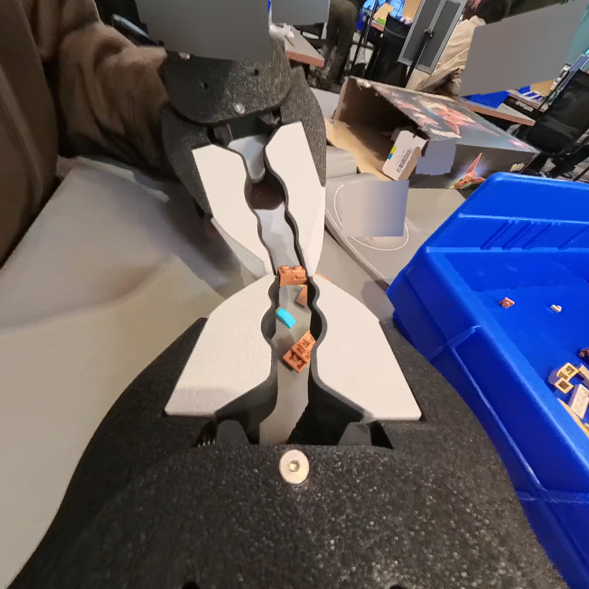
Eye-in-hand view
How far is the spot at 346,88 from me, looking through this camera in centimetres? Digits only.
47.9

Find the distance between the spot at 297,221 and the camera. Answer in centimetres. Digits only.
14.9

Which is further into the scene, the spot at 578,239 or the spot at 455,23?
spot at 455,23

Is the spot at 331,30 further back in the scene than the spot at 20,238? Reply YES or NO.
YES.

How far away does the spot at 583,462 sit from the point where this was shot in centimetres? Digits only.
10.2

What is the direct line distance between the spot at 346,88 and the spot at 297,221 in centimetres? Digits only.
49.5

